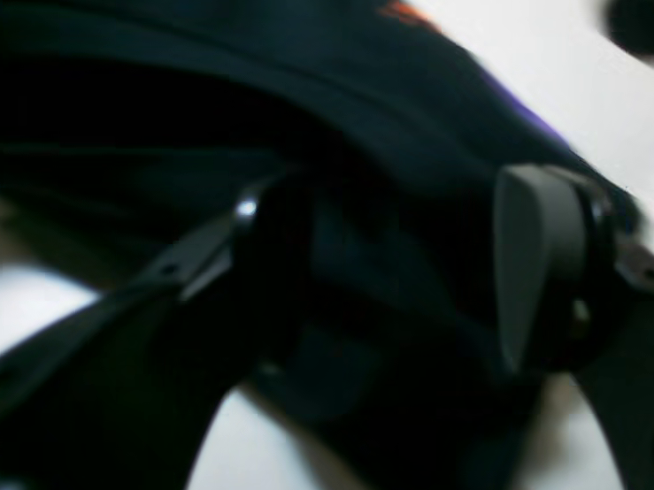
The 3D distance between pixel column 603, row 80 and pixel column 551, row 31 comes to 6.5 centimeters.
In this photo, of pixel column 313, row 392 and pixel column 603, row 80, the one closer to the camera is pixel column 313, row 392.
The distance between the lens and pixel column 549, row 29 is 39.6 centimeters.
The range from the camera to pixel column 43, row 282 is 19.2 centimeters.
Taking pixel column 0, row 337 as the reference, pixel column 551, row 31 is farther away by 21.6 centimeters.
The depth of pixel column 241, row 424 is 18.4 centimeters.
